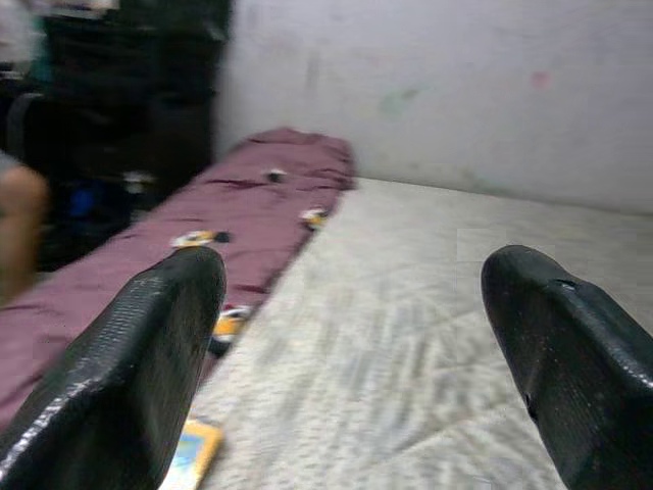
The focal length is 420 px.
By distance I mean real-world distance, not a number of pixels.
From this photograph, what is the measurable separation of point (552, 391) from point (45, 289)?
92.3 cm

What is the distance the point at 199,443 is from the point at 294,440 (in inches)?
4.50

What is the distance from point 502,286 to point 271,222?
98.4 cm

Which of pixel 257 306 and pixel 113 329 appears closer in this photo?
pixel 113 329

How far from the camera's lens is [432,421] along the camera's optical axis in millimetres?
564

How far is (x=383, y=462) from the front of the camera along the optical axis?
1.648ft

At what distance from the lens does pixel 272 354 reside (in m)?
0.661

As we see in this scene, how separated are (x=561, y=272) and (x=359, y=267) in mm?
847

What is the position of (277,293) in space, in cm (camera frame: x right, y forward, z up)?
(-10.3, 81.5, -9.8)

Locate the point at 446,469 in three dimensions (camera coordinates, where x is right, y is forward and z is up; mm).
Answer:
(140, 500, -272)

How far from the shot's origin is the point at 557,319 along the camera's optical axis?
7.2 centimetres

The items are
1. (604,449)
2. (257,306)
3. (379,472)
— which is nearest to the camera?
(604,449)

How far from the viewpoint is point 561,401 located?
0.071 metres

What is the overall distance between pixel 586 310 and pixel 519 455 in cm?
55.9

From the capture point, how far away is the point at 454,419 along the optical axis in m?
0.570

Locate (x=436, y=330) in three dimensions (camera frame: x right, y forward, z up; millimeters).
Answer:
(189, 743, -155)

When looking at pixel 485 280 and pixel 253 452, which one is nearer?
pixel 485 280

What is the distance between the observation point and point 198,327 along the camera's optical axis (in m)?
0.087

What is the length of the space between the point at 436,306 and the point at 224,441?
0.464 metres

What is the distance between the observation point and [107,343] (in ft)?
0.198

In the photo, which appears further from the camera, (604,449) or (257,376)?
(257,376)

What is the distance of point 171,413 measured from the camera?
74 millimetres

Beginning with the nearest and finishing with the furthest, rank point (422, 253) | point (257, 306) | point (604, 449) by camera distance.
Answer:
point (604, 449), point (257, 306), point (422, 253)
